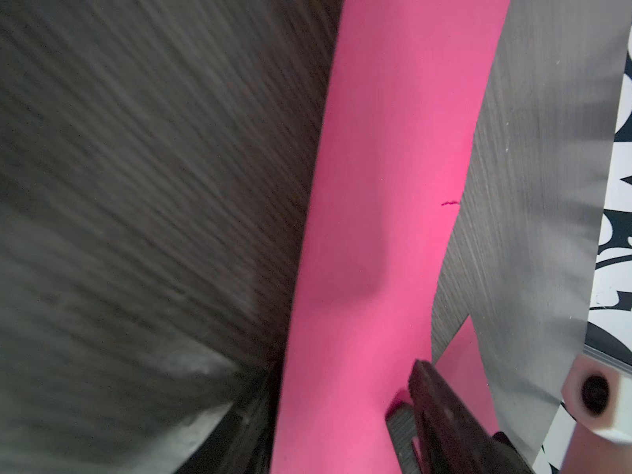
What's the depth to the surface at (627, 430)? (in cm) 10.6
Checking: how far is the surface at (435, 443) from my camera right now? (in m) 0.077
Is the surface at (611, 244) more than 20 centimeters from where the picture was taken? yes
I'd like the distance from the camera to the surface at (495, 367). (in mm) 243
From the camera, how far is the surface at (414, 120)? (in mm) 92
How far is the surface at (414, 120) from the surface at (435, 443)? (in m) 0.098
